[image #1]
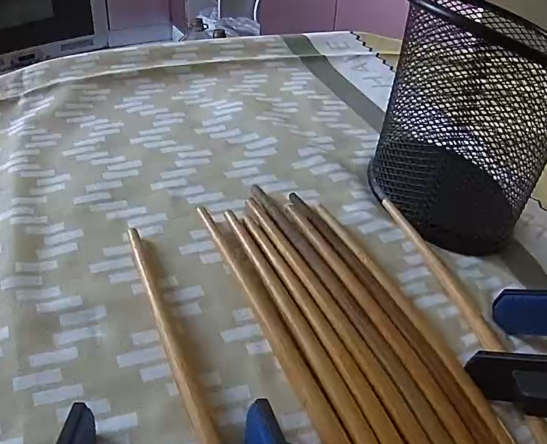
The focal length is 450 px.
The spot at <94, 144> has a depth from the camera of 218mm.
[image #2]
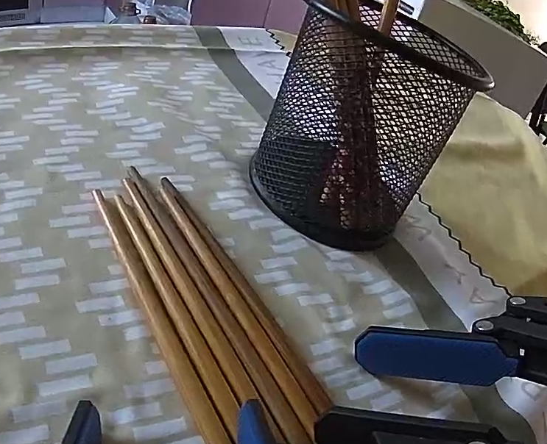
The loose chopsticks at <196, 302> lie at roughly 153mm from the camera.
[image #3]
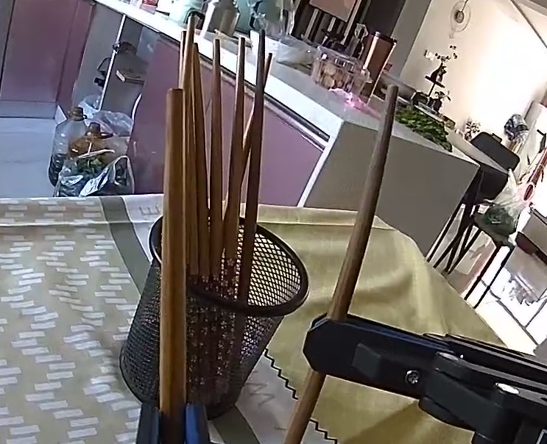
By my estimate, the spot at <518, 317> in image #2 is 161mm from the camera.
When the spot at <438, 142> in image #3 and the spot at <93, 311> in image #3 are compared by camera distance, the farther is the spot at <438, 142> in image #3.
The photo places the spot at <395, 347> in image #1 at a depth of 147mm.
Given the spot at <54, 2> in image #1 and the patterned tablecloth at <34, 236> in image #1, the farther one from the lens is the spot at <54, 2> in image #1.
